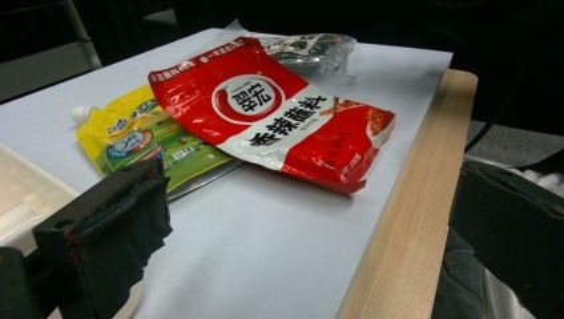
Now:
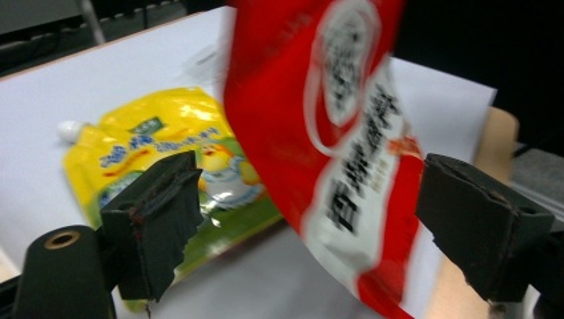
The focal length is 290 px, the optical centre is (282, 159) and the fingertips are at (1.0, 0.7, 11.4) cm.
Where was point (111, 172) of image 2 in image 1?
[115, 134]
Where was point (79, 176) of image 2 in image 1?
[90, 141]
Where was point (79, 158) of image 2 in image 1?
[89, 130]
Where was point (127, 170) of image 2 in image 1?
[128, 131]
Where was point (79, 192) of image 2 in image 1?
[90, 151]
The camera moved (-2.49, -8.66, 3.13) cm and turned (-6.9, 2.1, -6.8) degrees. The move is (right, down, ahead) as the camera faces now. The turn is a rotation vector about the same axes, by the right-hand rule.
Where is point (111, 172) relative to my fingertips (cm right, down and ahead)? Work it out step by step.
In image 1: (115, 134)
Lens distortion: small
Corrected for the turn = (115, 134) rotated by (6.9, -2.1, 6.8) degrees = (103, 76)
Shift in y = 76 - 172 = -96 px
Pixels from centre = 76 - 159 = -83 px
Depth = (focal length · move down - pixels from centre · move ahead) / shift = (290 · (-8.66) - (-83) · 3.13) / (-96) = (-2511.4 - (-259.79)) / (-96) = -2251.61 / (-96) = 23.5 cm
Right of the camera = (x - centre x) · depth / focal length = (111 - 282) · 23.5 / 290 = -13.9 cm
Down from the camera = (y - centre y) · depth / focal length = (172 - 159) · 23.5 / 290 = 1.1 cm
From the fingertips = (right, down, depth) - fingertips = (-13.9, 1.1, 23.5) - (1.0, 0.7, 11.4) = (-14.9, 0.4, 12.1) cm
Between the fingers? no
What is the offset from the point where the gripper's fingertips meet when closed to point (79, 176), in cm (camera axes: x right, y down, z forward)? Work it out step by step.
In image 1: (90, 141)
Lens distortion: small
Corrected for the turn = (90, 141) rotated by (6.9, -2.1, 6.8) degrees = (76, 80)
Shift in y = 80 - 176 = -96 px
Pixels from centre = 80 - 159 = -79 px
Depth = (focal length · move down - pixels from centre · move ahead) / shift = (290 · (-8.66) - (-79) · 3.13) / (-96) = (-2511.4 - (-247.27)) / (-96) = -2264.13 / (-96) = 23.6 cm
Right of the camera ≈ -16.7 cm
Down from the camera ≈ 1.3 cm
From the fingertips = (right, down, depth) - fingertips = (-16.7, 1.3, 23.6) - (1.0, 0.7, 11.4) = (-17.7, 0.6, 12.2) cm
Between the fingers? no
